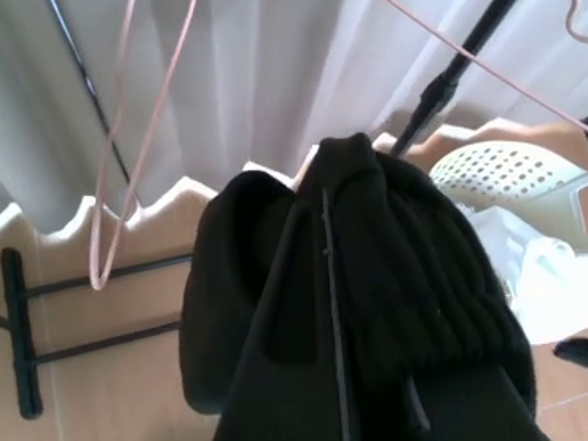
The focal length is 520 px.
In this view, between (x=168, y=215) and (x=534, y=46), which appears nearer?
(x=534, y=46)

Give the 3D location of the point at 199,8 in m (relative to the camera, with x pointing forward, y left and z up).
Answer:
(0.770, 0.138, 0.311)

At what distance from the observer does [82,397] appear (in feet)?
3.980

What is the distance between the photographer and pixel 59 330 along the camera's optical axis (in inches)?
49.57

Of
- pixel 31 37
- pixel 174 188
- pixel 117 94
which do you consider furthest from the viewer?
pixel 174 188

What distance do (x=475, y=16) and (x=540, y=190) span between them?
0.524 meters

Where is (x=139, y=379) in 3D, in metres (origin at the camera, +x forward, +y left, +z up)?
(1.244, 0.369, -0.380)

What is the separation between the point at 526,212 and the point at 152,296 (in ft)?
3.260

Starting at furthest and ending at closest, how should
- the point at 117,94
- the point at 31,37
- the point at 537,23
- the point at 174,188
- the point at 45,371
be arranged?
the point at 174,188, the point at 45,371, the point at 537,23, the point at 117,94, the point at 31,37

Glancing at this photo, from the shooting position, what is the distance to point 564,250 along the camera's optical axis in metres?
1.097

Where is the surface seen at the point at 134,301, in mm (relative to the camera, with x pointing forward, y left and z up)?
(1307, 398, -203)

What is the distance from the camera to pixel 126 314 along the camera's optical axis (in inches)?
50.90

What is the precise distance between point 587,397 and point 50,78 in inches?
58.01

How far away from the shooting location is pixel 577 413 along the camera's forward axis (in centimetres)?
135.7

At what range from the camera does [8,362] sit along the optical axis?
1.221 meters

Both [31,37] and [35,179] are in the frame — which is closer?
[31,37]

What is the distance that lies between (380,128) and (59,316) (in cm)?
93.1

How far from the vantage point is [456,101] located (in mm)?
1317

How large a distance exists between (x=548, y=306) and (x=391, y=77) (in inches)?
23.32

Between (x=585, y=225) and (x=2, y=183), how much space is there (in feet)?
4.145

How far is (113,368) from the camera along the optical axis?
1.246 metres

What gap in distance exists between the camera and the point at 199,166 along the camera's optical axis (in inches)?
51.75

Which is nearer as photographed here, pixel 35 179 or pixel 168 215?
pixel 35 179
